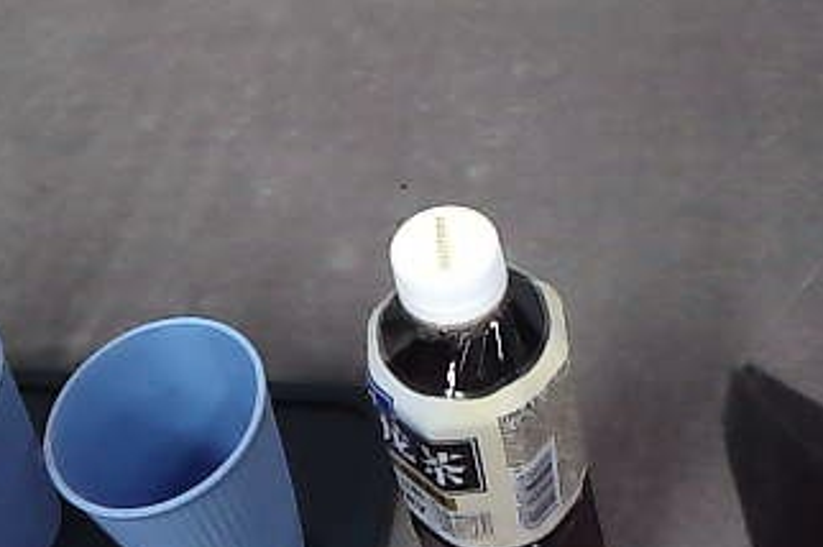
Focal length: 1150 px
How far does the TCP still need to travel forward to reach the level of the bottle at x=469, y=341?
170 millimeters
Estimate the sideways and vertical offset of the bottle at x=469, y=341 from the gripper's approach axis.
37 millimeters right and 96 millimeters down
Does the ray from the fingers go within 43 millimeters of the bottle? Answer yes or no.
no
